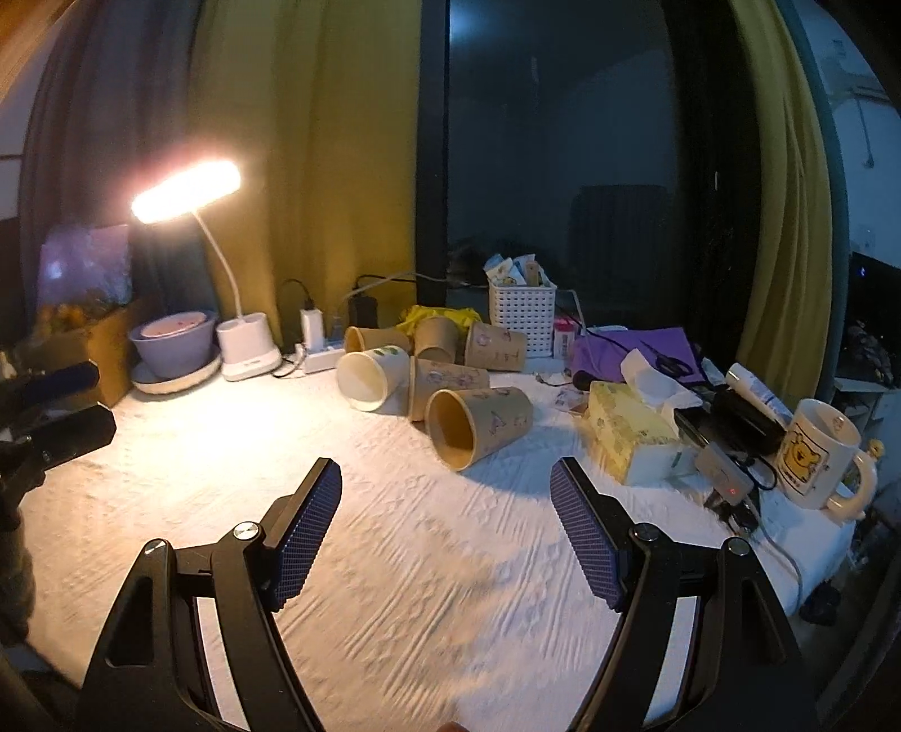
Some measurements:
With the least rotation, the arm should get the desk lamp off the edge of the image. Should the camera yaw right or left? right
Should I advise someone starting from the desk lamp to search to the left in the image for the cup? no
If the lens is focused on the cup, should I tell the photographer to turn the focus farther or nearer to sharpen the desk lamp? farther
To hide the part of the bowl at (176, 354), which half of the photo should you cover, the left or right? left
